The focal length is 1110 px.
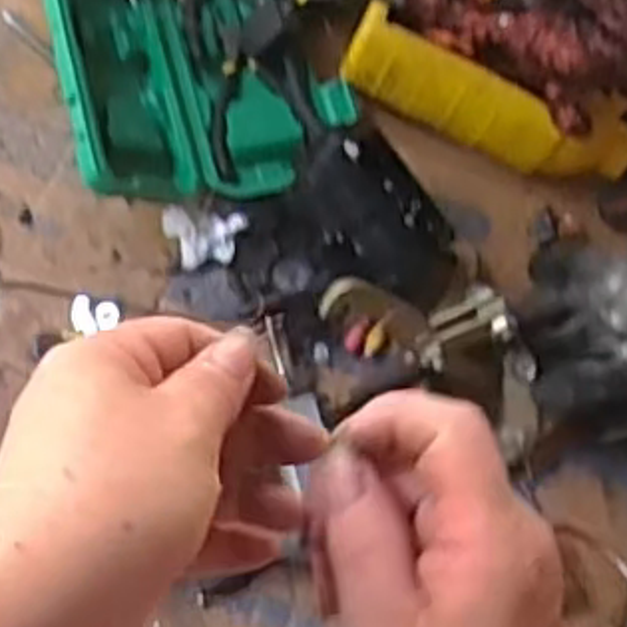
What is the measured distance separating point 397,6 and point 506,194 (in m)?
0.17

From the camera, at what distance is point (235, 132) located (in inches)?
32.81

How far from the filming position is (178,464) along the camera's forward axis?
29.8cm

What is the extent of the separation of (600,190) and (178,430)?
64.4 cm

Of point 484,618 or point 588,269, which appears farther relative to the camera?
point 588,269

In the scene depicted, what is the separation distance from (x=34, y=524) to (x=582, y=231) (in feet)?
2.20

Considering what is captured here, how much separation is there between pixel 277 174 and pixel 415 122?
0.377 feet

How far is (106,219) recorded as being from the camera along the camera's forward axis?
806mm

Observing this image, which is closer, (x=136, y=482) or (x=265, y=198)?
(x=136, y=482)

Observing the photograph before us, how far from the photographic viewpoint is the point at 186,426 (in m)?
0.31

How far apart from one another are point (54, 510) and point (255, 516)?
0.341 ft

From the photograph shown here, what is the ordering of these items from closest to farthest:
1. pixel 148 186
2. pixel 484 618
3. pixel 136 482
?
pixel 136 482 → pixel 484 618 → pixel 148 186

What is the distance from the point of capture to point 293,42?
2.760ft

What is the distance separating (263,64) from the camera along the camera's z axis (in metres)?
0.85

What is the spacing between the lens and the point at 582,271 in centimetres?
81.3

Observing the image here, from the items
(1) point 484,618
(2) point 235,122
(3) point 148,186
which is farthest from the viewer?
(2) point 235,122

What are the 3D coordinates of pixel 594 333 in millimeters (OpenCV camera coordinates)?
(187, 12, 773)

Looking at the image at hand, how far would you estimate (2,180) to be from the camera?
80.3cm

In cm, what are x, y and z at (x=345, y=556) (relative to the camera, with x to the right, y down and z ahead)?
(0.9, 7.3, 34.7)

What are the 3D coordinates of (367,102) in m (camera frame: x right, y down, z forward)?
(0.042, -0.165, 0.863)

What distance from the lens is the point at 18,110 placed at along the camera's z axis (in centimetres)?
82.3

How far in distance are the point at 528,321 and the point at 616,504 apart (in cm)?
13.8

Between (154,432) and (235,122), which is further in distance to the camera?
(235,122)
